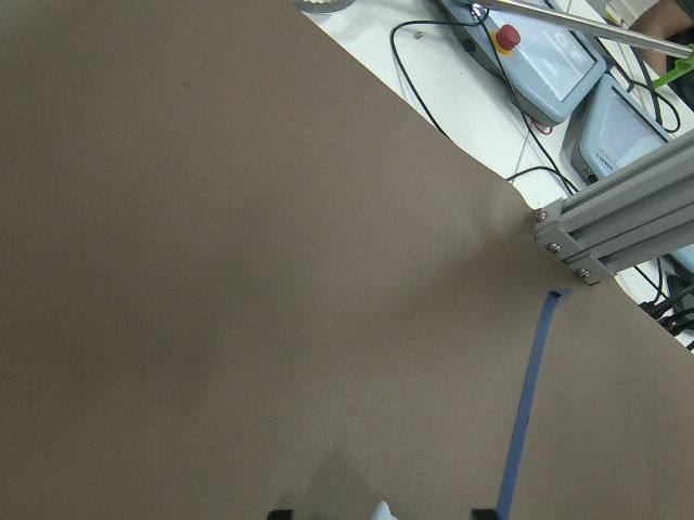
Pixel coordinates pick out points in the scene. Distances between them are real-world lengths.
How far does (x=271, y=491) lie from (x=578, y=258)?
0.915 feet

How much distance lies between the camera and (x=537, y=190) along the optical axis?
602mm

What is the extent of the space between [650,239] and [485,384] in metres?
0.156

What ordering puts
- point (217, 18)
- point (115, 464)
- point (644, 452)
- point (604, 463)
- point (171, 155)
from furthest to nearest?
point (644, 452), point (604, 463), point (217, 18), point (171, 155), point (115, 464)

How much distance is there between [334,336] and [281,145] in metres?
0.118

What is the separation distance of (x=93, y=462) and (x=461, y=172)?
0.964 ft

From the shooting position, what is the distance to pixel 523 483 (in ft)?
0.972

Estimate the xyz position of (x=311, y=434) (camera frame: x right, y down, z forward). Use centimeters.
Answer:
(-1.7, 8.3, 24.4)

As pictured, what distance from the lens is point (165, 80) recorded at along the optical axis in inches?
10.89

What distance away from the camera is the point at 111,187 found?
240mm

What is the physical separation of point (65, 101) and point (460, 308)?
248 mm

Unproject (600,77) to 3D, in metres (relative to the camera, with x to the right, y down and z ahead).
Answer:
(0.369, -0.272, 0.736)

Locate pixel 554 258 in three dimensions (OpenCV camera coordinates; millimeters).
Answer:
(158, -4, 385)

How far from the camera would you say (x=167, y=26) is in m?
0.291

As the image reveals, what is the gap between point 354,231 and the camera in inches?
11.96

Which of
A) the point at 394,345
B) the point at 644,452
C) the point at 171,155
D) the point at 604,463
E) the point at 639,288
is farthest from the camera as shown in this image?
the point at 639,288

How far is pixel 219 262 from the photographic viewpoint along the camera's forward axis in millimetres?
253

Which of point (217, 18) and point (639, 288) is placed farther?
point (639, 288)

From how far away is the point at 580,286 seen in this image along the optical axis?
1.289 ft

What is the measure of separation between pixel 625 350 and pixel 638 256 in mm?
84

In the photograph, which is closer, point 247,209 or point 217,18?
point 247,209

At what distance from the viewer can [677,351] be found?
43.1 cm
